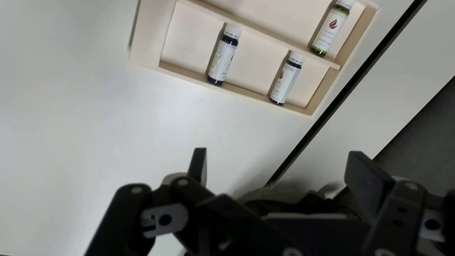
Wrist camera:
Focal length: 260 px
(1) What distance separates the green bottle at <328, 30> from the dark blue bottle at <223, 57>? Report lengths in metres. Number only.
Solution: 0.14
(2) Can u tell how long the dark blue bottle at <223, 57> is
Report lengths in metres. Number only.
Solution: 0.08
